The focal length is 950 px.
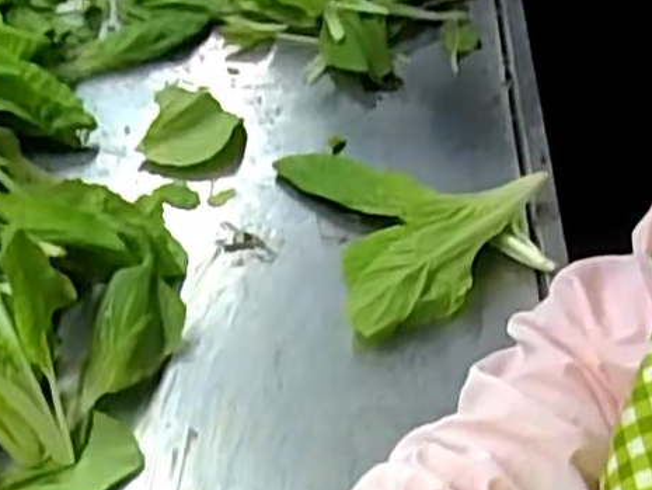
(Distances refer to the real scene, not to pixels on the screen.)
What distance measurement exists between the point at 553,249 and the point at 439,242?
0.093 meters

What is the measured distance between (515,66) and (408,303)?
293mm

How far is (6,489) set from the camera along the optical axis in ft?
1.853

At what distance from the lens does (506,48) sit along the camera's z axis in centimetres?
86.1

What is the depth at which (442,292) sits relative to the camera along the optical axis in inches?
25.72

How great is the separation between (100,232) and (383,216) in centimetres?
20.6

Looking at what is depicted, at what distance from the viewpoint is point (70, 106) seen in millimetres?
784

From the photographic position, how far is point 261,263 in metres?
0.701

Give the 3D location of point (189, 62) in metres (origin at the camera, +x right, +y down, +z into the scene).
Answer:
(-0.118, -0.158, 0.868)

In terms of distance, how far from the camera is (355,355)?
0.643m

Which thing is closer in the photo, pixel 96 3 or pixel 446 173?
pixel 446 173

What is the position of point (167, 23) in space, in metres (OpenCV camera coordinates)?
(-0.138, -0.194, 0.877)

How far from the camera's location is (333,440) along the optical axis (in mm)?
591

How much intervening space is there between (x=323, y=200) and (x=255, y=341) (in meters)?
0.140

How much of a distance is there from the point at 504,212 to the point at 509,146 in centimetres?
13.5

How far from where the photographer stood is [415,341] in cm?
64.5

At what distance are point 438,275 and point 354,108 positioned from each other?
0.227m

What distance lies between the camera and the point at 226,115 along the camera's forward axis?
31.89 inches

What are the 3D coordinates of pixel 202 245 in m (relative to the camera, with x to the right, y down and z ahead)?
(-0.089, 0.001, 0.710)
